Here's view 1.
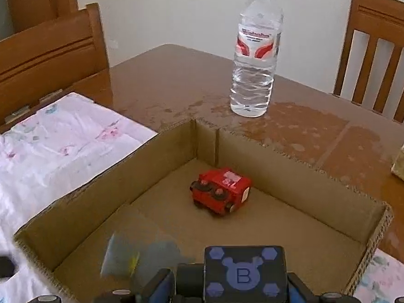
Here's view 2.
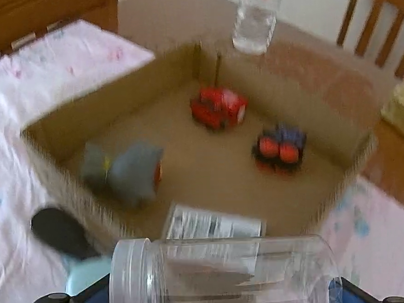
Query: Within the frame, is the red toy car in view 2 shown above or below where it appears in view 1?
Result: above
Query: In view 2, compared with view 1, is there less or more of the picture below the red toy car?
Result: more
